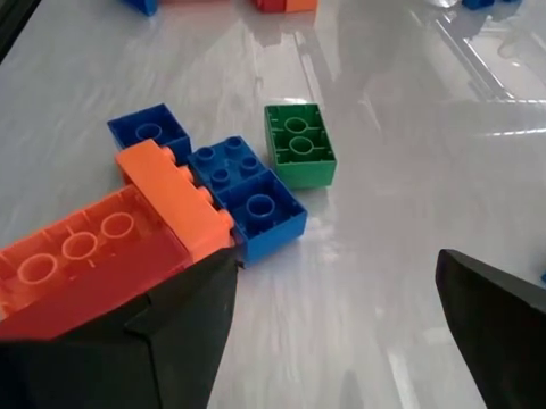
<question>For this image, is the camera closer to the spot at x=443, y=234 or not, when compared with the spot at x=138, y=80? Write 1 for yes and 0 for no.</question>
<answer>1</answer>
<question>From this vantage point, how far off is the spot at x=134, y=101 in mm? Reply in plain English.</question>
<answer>246 millimetres from the camera.</answer>
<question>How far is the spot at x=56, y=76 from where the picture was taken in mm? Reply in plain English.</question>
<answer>Its depth is about 258 millimetres.</answer>
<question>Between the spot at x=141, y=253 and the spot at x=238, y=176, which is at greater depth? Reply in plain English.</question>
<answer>That would be the spot at x=238, y=176.</answer>
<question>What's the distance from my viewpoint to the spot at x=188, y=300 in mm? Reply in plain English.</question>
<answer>72 millimetres from the camera.</answer>
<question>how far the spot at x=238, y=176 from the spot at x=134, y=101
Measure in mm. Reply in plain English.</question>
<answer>My estimate is 109 millimetres.</answer>
